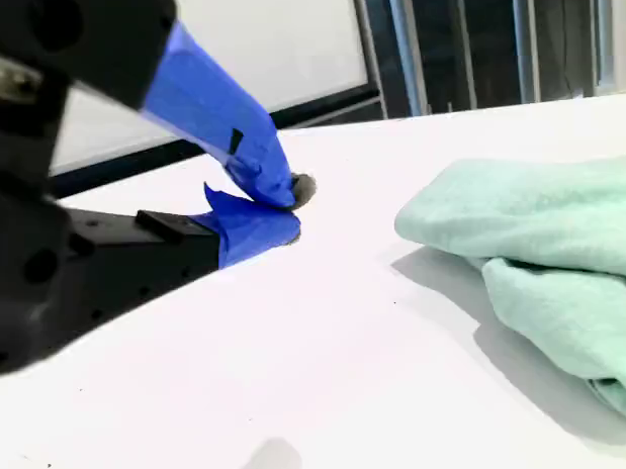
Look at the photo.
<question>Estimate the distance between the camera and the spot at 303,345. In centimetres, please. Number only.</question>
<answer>17.7</answer>
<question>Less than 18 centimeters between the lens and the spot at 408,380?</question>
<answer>Yes.</answer>
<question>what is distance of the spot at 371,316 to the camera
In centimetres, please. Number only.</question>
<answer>18.3</answer>
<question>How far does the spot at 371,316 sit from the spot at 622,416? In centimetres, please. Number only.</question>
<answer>9.2</answer>
